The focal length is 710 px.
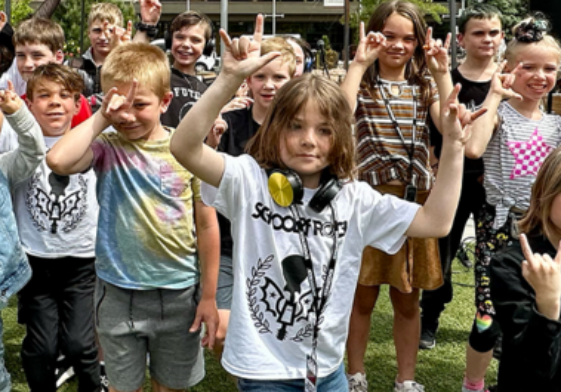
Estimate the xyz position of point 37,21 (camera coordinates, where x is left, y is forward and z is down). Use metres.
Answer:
(1.44, 4.09, -1.03)

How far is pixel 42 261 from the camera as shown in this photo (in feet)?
10.2

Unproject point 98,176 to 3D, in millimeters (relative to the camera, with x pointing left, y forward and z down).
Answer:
(672, 2559, -71)

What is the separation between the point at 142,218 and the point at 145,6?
249cm

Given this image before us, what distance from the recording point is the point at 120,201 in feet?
8.35

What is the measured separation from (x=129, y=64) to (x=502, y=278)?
140 centimetres

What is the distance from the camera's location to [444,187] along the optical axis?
7.05 ft

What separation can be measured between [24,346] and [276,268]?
4.98 ft

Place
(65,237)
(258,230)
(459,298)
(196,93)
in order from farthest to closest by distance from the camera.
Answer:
(459,298) → (196,93) → (65,237) → (258,230)

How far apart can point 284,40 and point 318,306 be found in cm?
185

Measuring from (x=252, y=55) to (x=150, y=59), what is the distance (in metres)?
0.63

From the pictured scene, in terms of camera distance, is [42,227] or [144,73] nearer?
[144,73]

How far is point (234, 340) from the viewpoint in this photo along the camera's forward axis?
7.12 ft

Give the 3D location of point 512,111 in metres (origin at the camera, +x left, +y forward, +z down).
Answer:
(-1.07, 3.59, -0.39)

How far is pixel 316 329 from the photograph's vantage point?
7.26ft

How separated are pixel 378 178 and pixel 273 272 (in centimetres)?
129

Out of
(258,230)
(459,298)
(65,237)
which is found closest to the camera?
(258,230)

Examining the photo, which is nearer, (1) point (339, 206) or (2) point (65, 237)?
(1) point (339, 206)

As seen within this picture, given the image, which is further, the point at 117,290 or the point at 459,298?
the point at 459,298

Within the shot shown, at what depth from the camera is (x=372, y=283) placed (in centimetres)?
344

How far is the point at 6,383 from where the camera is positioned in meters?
2.97

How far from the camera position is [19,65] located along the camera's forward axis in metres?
4.04

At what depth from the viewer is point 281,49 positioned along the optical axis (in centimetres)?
297
